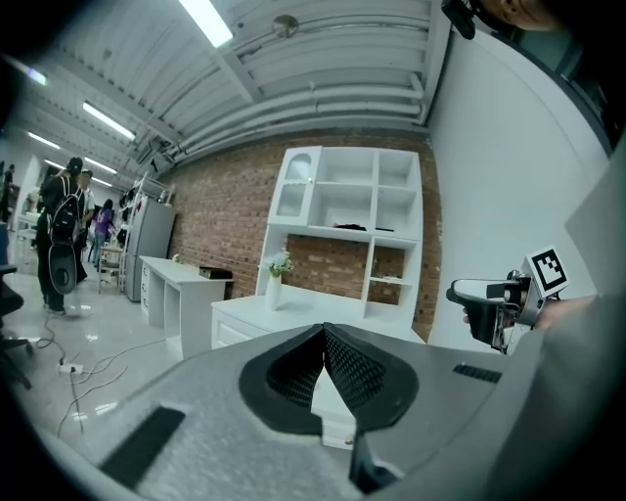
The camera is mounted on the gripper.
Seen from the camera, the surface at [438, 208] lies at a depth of 0.989 m.
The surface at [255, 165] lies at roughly 1.493 m from the camera.
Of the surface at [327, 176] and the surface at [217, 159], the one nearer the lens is the surface at [327, 176].
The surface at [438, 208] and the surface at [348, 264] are 0.892 m apart.
